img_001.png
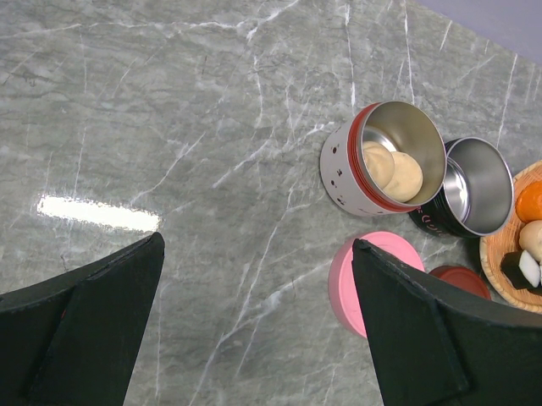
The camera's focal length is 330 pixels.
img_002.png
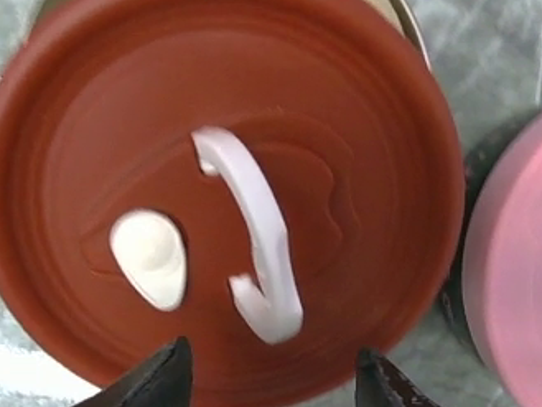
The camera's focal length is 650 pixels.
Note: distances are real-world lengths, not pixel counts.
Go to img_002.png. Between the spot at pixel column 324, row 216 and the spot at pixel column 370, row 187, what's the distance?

around 1.3 centimeters

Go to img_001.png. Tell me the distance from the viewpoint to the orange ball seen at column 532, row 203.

around 46.3 centimeters

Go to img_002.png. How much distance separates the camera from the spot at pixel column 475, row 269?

around 18.8 centimeters

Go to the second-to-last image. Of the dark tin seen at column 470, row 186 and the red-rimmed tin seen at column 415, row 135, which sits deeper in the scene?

the dark tin

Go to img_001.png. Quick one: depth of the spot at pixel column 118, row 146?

around 30.7 centimeters

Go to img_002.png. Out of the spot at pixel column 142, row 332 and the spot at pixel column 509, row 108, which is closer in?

the spot at pixel column 142, row 332

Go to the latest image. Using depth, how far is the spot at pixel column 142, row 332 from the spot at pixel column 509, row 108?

around 17.2 centimeters

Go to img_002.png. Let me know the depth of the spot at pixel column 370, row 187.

around 15.4 centimeters

